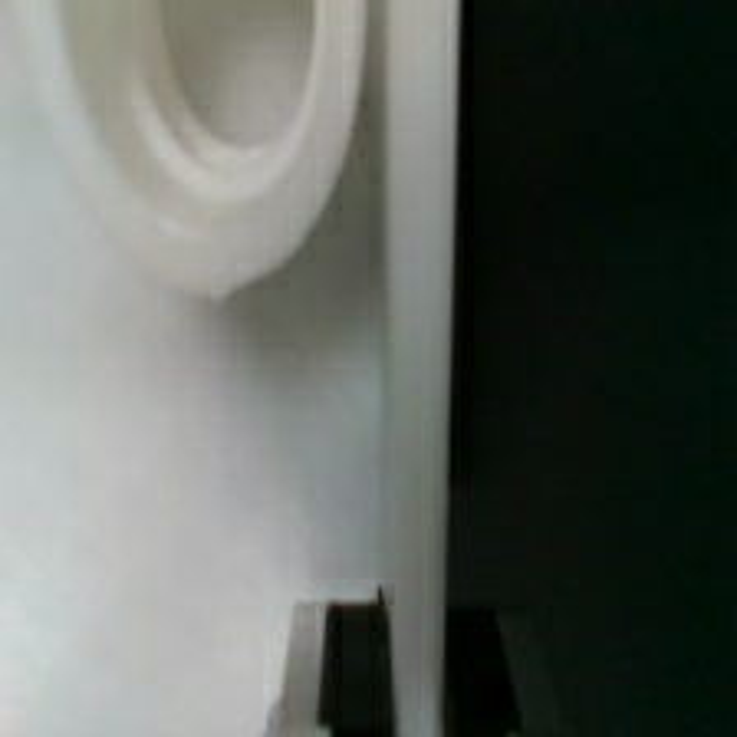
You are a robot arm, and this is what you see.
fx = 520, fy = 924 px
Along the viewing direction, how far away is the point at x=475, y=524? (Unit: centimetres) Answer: 11.7
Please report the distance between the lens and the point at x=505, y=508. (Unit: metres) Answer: 0.117
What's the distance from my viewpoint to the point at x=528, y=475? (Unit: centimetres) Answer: 11.6
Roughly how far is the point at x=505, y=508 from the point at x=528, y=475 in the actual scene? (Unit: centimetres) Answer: 0.7
